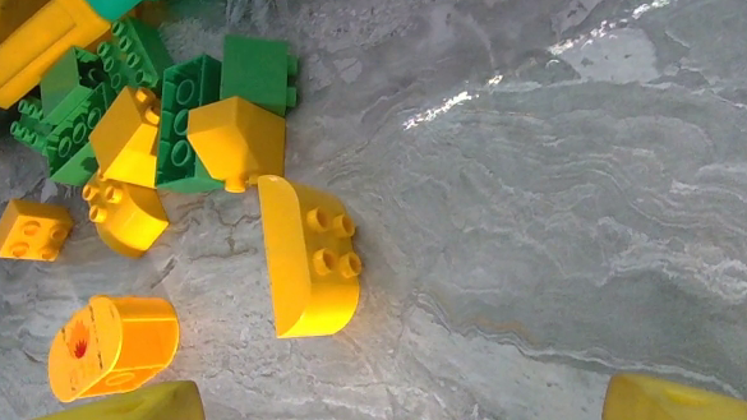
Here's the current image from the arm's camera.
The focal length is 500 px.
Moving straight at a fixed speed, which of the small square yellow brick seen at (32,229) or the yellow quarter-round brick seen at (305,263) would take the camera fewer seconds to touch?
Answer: The yellow quarter-round brick.
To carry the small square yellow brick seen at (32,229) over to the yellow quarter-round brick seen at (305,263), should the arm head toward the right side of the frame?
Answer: Yes.
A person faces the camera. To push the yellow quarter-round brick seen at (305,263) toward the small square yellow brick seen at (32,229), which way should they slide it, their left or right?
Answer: Right.
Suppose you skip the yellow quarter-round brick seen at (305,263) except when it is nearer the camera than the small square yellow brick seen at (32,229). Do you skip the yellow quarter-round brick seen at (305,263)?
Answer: No.
